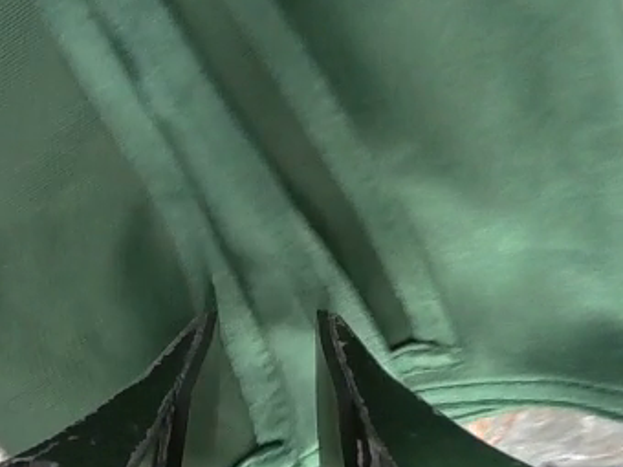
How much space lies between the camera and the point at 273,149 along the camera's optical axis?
13.7 cm

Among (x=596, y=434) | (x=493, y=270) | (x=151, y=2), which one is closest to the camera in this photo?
(x=151, y=2)

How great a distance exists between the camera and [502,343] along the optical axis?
154mm

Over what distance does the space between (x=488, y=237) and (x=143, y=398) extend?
7.7cm

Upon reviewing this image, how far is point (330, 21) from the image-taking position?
0.128 meters

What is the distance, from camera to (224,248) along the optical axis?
0.144 metres

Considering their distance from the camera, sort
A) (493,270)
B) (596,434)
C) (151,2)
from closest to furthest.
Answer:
(151,2) → (493,270) → (596,434)

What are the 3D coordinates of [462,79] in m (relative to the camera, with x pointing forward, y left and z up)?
(0.132, -0.027, 0.028)

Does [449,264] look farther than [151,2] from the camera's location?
Yes

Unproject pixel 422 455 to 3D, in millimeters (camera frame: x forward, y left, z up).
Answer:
(82, -13, -25)

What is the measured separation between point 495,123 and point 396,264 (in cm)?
3.3

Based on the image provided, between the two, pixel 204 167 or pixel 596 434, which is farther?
pixel 596 434

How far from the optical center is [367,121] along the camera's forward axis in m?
0.136

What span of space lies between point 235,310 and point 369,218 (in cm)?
3.3

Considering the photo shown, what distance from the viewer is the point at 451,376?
158 millimetres

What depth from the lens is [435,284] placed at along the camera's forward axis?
148 mm

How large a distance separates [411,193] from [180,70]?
50 mm

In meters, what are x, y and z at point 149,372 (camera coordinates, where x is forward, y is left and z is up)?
(0.111, 0.025, -0.022)

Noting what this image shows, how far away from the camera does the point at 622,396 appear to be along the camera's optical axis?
0.157 meters

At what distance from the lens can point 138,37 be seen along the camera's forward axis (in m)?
0.128

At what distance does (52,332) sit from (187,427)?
0.230 feet

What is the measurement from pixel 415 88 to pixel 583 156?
0.113ft
